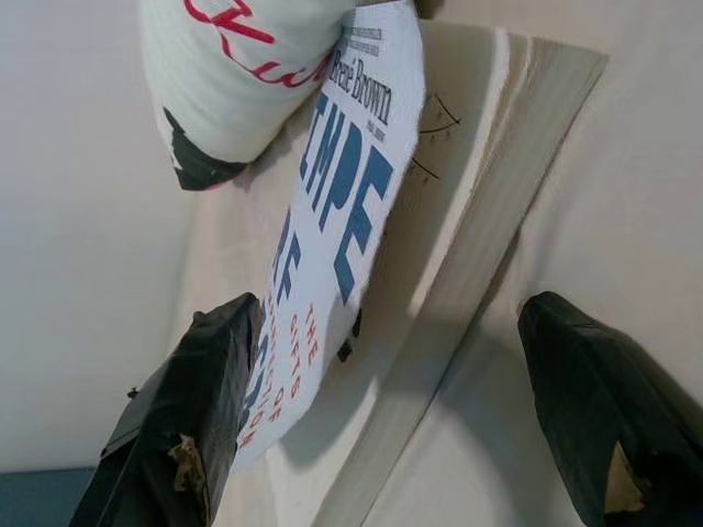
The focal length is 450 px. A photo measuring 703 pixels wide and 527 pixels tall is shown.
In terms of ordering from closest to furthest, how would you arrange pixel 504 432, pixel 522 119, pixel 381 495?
pixel 522 119
pixel 504 432
pixel 381 495

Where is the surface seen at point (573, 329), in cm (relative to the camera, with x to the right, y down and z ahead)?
(4.4, 1.4, 8.7)

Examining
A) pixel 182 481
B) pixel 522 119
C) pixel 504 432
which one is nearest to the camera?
pixel 182 481

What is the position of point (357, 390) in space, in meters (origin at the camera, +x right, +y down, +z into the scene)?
(0.002, 0.033, 0.114)

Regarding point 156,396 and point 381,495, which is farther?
point 381,495

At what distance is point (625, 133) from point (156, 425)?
10.6 centimetres

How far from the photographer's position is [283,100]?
20.3 cm

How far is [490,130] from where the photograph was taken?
0.088 m

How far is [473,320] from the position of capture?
0.104 meters

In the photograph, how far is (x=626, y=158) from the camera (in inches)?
3.95

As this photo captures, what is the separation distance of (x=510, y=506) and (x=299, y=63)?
7.07 inches

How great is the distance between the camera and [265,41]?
0.185 m

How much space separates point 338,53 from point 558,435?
0.132 metres

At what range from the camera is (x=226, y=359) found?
0.079 metres

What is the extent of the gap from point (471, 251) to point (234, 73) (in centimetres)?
14.2

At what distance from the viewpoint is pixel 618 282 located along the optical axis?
0.089m

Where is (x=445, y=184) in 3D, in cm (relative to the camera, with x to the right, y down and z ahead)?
(2.1, -1.6, 9.8)

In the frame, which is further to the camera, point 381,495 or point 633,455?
point 381,495

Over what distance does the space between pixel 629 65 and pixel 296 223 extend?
116 mm

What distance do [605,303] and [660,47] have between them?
5.2 cm

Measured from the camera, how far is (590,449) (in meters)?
0.075

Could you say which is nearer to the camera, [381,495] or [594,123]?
[594,123]

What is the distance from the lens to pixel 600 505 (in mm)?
72
